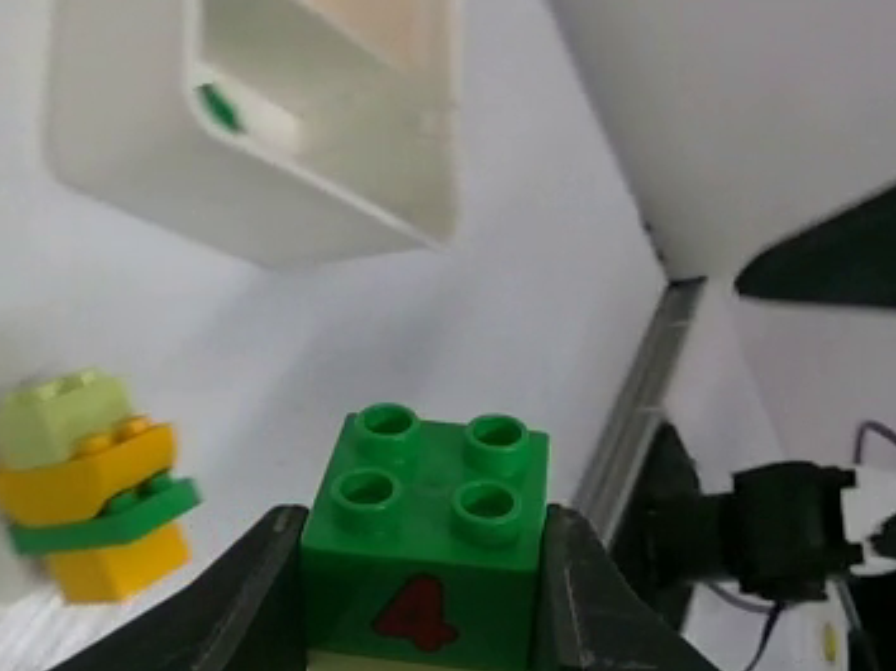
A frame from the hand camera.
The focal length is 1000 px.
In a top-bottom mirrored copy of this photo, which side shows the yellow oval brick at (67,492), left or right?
left
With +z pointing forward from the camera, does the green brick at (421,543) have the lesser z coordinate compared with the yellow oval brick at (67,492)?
yes
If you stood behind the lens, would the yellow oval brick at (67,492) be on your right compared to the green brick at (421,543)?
no
